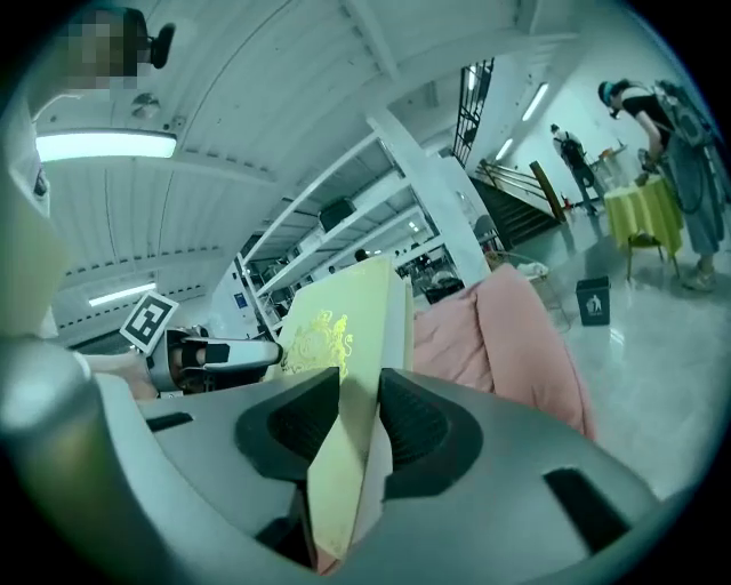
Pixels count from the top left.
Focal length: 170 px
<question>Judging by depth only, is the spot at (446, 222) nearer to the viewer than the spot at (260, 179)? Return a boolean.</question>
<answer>true</answer>
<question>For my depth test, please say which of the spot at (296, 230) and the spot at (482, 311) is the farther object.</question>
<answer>the spot at (296, 230)</answer>
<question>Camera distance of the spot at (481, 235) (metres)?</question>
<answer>2.3 m</answer>
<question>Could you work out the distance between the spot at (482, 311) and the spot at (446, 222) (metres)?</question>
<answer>1.1 m</answer>
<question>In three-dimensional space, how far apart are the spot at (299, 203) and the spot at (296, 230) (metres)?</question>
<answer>0.5 m</answer>
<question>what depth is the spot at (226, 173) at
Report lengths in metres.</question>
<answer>1.3 m</answer>
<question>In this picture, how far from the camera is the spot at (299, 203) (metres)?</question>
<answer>1.3 m</answer>
